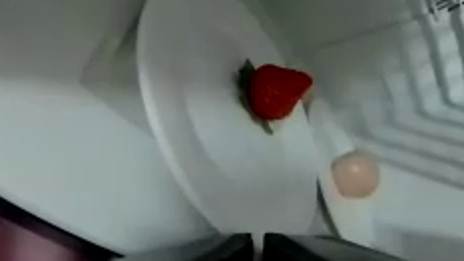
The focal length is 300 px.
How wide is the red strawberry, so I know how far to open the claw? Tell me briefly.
1.2 inches wide.
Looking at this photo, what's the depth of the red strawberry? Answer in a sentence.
It's about 6.2 inches away.
